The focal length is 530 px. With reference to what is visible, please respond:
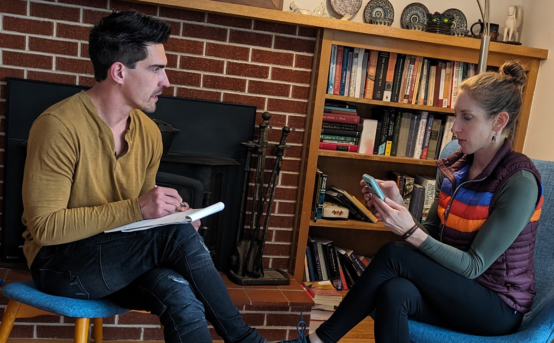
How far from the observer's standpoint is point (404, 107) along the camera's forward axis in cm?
259

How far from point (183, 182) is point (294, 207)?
0.57 metres

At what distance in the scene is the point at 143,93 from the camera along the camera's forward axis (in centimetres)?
162

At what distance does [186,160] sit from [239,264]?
0.54 meters

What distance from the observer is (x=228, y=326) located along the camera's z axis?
1.50m

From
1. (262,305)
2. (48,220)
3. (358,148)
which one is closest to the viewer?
(48,220)

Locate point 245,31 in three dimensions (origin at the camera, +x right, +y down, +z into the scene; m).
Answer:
(-0.14, -0.63, 2.38)

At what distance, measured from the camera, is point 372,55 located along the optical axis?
258 centimetres

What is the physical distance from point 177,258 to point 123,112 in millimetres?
488

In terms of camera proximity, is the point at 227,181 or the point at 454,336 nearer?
the point at 454,336

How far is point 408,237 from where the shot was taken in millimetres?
1575

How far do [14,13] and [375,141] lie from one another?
1737mm

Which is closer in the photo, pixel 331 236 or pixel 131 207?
pixel 131 207

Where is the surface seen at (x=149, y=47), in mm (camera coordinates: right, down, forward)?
(-389, -379, 1622)

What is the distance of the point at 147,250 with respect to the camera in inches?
58.2

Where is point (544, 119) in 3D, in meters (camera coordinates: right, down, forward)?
(1.30, -0.25, 2.58)

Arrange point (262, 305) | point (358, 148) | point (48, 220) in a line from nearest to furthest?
point (48, 220), point (262, 305), point (358, 148)

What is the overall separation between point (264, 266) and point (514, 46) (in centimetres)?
160

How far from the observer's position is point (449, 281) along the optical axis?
5.00 feet

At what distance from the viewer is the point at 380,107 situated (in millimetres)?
2799

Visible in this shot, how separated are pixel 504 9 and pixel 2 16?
2452mm

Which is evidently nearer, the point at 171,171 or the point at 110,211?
the point at 110,211

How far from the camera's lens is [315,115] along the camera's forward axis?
244 cm
